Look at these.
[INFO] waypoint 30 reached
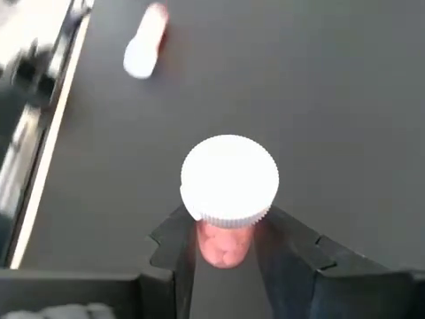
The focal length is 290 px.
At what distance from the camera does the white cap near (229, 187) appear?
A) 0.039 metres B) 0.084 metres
B
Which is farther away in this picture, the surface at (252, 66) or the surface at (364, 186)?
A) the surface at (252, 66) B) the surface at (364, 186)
A
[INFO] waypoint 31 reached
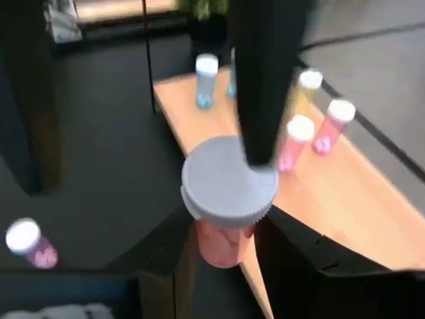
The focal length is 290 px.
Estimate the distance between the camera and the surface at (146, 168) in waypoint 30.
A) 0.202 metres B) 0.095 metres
A
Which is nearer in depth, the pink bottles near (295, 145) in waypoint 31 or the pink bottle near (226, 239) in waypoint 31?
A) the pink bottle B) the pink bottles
A
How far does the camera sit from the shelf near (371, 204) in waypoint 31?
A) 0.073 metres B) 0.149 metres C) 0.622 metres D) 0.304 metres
D
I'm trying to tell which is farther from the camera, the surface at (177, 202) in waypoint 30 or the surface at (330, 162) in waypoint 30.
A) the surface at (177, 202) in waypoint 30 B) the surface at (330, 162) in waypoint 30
A
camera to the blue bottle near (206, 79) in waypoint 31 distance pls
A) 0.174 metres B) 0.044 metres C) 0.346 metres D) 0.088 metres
C
